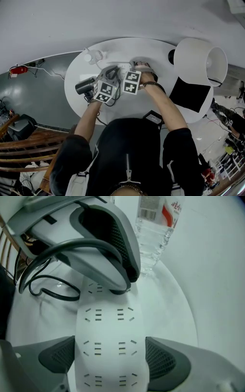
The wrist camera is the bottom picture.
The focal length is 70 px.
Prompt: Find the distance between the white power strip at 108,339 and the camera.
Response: Approximately 7.4 centimetres

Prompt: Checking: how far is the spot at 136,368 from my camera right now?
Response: Approximately 6.1 centimetres

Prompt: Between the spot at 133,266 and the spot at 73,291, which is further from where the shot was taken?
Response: The spot at 73,291

